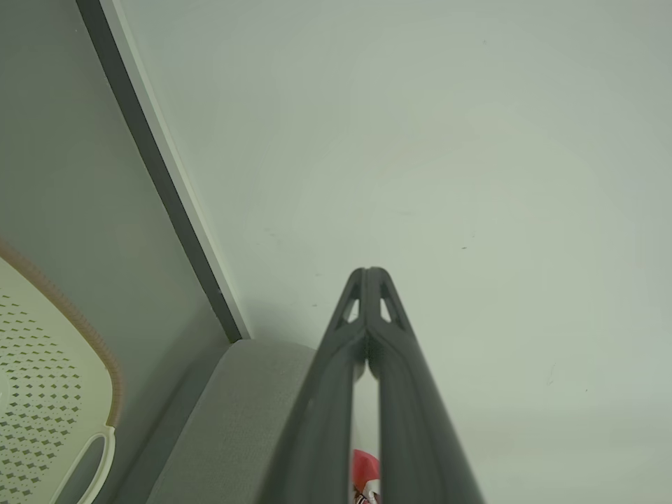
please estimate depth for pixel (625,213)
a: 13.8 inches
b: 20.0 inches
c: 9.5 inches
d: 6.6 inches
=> a
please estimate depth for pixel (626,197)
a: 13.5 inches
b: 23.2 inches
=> a
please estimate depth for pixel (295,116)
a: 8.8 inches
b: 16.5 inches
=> b
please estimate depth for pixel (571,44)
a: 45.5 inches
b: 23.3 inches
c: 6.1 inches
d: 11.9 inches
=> d
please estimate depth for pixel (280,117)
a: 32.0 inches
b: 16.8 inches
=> b
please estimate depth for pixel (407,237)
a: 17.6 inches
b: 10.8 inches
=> a
